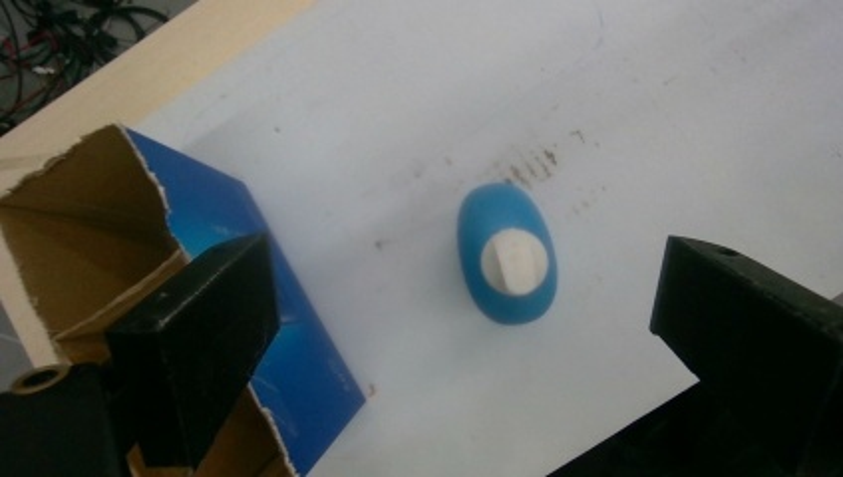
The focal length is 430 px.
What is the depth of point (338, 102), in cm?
42.6
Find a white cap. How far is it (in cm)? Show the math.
Position in the image: (513, 259)
Edge pixels: (514, 229), (514, 295)
Size in pixels = 295 - 229 = 66 px
Actual size ≈ 3.3 cm
Distance from the camera = focal length * actual size / size in pixels = 430 * 3.3 / 66 = 21.5 cm
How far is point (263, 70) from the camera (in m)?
0.44
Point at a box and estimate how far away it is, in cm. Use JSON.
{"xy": [124, 207], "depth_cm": 35.1}
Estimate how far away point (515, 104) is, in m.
0.41
